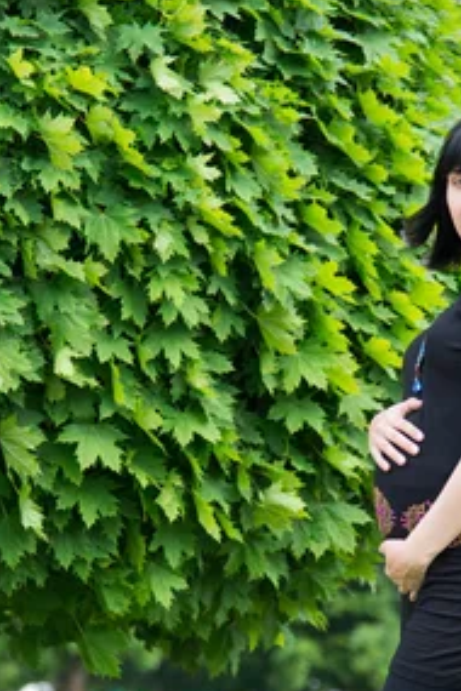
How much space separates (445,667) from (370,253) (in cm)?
153

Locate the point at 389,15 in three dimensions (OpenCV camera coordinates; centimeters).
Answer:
(46, -96, 486)

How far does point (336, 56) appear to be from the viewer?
4.64 metres

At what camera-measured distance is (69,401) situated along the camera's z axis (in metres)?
4.11

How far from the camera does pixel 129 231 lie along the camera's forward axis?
4.07 metres

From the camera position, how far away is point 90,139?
162 inches

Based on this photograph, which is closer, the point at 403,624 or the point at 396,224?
the point at 403,624

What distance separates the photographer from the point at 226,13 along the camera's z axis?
4413 millimetres

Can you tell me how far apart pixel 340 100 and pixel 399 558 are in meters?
1.60

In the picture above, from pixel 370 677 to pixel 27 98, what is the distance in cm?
3014

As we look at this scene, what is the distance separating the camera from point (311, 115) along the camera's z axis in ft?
15.1

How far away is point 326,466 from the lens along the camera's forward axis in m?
4.59

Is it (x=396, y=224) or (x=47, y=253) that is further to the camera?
(x=396, y=224)

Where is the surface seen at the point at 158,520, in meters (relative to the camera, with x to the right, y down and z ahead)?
(-0.18, 0.45, 4.22)

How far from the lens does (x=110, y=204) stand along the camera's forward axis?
4.13 m

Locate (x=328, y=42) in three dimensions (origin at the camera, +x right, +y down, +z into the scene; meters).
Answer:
(0.27, -0.84, 4.64)

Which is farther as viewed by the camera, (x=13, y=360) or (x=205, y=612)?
(x=205, y=612)

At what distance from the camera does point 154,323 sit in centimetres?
422

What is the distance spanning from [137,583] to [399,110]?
1.63m

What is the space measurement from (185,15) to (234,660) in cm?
187

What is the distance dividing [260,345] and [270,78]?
760 mm
